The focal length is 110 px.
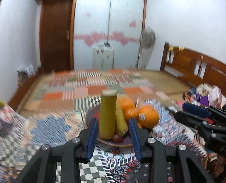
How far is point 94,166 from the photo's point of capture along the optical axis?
18.3 cm

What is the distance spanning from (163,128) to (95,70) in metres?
1.223

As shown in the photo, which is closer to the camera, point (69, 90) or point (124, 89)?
point (69, 90)

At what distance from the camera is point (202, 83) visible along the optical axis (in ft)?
3.185

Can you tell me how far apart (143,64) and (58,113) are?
2.201 meters

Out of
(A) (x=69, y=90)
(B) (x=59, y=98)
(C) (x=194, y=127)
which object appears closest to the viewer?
(C) (x=194, y=127)

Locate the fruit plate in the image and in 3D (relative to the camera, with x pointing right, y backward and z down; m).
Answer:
(112,144), at (0.000, -0.219, 0.120)

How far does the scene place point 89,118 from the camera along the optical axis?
0.295 m

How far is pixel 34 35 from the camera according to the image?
1.739 m

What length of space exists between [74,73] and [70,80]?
21.7 cm

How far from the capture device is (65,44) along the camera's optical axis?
88.26 inches

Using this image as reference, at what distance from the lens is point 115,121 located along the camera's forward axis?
0.823 feet

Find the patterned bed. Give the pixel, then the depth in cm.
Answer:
(96, 93), 84.8 cm

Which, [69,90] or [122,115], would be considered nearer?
[122,115]

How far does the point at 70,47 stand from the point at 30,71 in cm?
88.8

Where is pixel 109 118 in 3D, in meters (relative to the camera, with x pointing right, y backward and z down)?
(-0.007, -0.229, 0.059)

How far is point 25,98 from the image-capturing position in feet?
2.209

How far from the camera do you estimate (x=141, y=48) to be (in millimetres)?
1965

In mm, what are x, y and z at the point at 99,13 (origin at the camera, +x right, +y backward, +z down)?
(-276, -1665, -1561)
